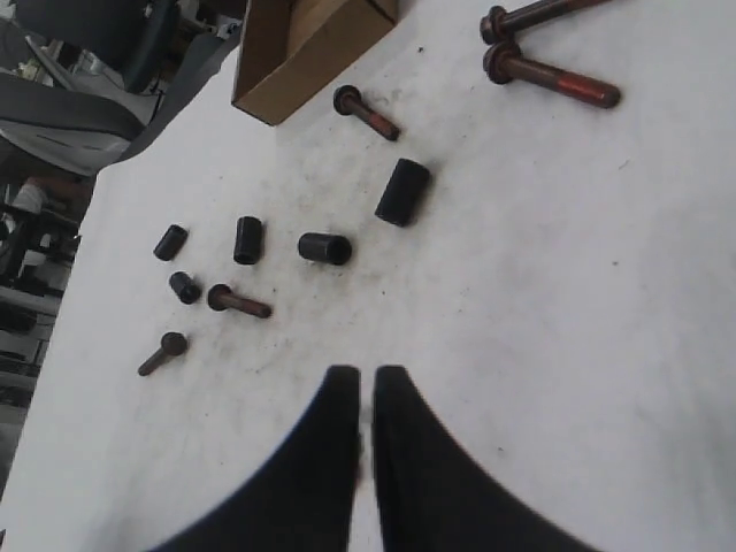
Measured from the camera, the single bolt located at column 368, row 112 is 13.6 inches away.
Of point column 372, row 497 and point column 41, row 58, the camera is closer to point column 372, row 497.
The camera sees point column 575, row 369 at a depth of 8.0 inches.
